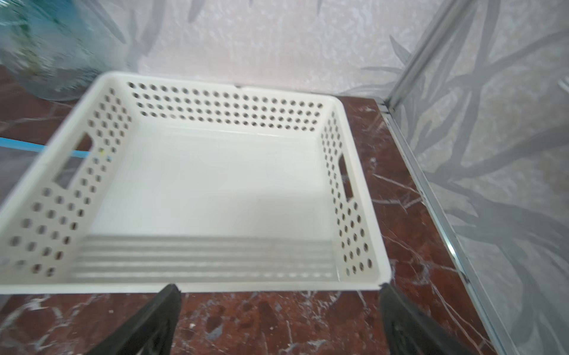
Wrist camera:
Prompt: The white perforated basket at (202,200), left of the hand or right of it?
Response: left

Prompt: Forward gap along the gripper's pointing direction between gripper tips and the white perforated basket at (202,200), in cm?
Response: 17.5 cm

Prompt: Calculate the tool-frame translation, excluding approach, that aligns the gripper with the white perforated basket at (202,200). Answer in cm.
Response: left 10.8 cm; down 6.3 cm

